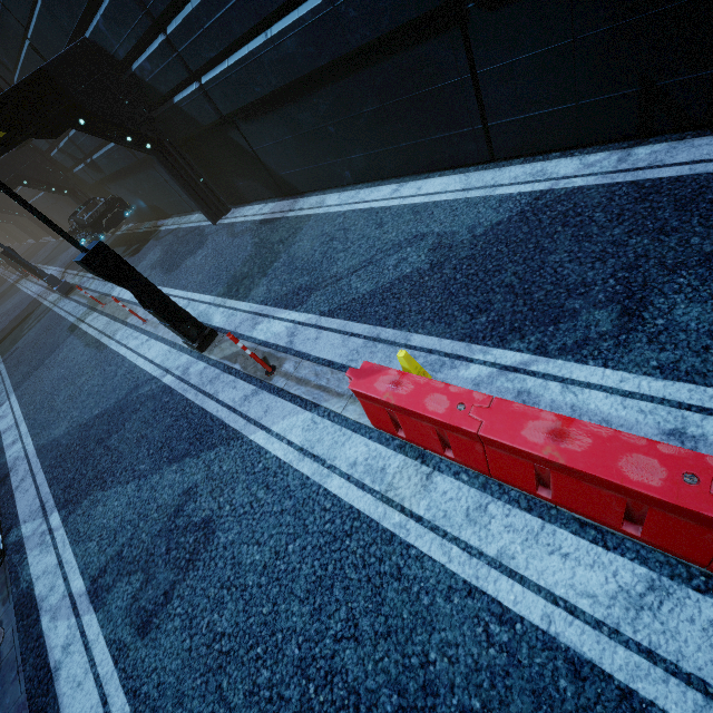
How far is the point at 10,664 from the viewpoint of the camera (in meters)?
4.78

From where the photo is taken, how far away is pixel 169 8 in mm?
6754

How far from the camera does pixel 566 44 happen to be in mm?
4418

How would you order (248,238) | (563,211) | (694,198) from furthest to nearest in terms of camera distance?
(248,238) → (563,211) → (694,198)

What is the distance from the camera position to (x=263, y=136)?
28.0 ft

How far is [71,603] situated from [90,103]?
10743 millimetres

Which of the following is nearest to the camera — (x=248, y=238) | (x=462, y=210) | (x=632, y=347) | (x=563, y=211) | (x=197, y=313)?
(x=632, y=347)

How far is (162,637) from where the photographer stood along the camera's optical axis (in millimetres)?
3928

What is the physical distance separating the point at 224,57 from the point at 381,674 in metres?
10.1

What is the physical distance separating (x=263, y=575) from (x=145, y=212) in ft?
60.2

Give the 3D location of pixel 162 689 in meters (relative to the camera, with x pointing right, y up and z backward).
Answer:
(-1.96, -3.35, -3.60)

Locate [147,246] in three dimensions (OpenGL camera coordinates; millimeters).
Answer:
(-8478, 4454, -14469)

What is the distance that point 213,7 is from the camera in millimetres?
6223

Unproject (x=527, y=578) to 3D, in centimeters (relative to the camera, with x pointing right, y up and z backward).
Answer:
(131, -170, -273)

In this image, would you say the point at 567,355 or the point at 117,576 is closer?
the point at 567,355

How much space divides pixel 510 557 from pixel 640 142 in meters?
5.54

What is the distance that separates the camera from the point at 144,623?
414cm

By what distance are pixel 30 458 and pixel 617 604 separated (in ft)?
35.9

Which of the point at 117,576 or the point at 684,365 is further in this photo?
the point at 117,576

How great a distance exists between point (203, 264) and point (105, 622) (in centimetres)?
832

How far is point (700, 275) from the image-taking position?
134 inches

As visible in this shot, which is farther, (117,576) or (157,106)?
(157,106)

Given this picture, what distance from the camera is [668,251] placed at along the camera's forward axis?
371 cm
